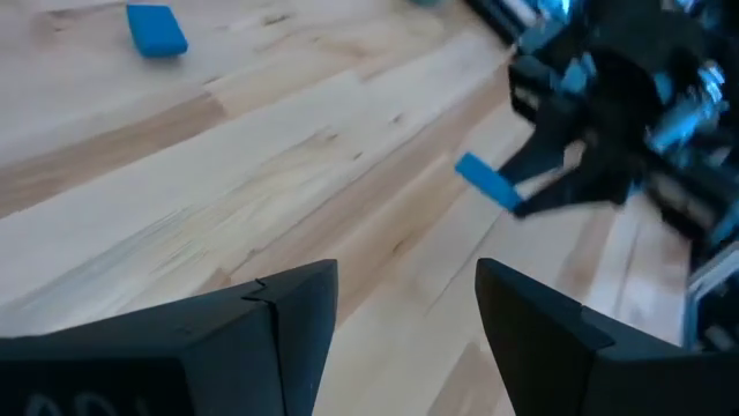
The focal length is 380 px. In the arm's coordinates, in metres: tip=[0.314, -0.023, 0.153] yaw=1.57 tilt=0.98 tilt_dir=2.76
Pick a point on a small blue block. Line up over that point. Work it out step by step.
Small blue block: pixel (159, 41)
Where the gripper would land: (264, 358)
Gap right in the picture ≈ -0.115 m
Gap up in the picture ≈ 0.213 m
Picture right, in the arm's axes = (cos(yaw), sin(yaw)) = (cos(1.57), sin(1.57)) = (0.001, 1.000)
Picture up, in the arm's axes = (-sin(yaw), cos(yaw)) = (-1.000, 0.001)
Move = gap right · picture right + gap up · picture up = -0.115 · (0.001, 1.000) + 0.213 · (-1.000, 0.001) = (-0.213, -0.115) m
Goal = tip + move = (0.314, -0.023) + (-0.213, -0.115) = (0.101, -0.138) m
Length of the move = √((-0.213)² + (-0.115)²) = 0.242 m
Lined up before moving (within 0.02 m)? 0.242 ≥ 0.02, so no
